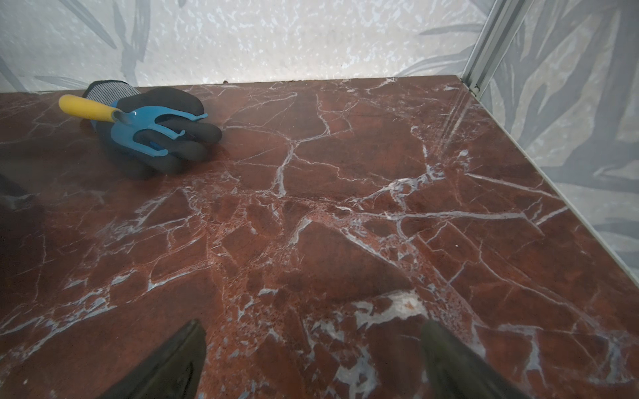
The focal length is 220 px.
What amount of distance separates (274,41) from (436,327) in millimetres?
418

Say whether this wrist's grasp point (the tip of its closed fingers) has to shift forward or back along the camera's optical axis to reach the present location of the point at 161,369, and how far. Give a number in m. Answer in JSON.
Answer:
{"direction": "back", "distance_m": 0.027}

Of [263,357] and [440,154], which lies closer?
[263,357]

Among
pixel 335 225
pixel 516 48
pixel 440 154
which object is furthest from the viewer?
pixel 516 48

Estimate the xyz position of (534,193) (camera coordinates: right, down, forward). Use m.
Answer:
(0.221, -0.008, 0.222)

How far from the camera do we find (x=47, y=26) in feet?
1.13

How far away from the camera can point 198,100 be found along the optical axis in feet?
0.93

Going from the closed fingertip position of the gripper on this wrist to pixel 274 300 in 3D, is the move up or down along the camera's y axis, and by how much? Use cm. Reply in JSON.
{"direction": "down", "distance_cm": 1.9}

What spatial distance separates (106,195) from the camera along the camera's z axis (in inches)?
9.23

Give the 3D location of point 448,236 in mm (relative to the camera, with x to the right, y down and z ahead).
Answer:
(120, 29, 197)

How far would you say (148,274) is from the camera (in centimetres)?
18.3

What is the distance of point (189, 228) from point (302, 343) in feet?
0.45

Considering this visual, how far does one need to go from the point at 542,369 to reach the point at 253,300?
194 millimetres

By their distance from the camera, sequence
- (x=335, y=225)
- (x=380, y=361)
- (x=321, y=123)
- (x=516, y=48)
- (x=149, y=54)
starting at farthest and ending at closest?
(x=149, y=54)
(x=516, y=48)
(x=321, y=123)
(x=335, y=225)
(x=380, y=361)

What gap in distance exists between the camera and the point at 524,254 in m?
0.19

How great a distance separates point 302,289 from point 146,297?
0.392 feet

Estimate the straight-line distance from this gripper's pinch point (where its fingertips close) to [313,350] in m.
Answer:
0.07

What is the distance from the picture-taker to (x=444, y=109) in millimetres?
312

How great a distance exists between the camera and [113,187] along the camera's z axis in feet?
0.79

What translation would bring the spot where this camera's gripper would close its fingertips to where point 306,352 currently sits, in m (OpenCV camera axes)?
(-0.005, 0.043, 0.054)

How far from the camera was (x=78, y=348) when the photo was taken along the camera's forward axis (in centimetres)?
15.4

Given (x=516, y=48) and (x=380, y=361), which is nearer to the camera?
(x=380, y=361)

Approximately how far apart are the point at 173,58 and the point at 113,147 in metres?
0.21

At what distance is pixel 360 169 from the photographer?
0.25m

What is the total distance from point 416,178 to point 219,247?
205mm

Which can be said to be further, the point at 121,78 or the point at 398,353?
the point at 121,78

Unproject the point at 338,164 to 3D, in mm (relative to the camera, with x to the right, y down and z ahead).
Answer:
(29, -39, 254)
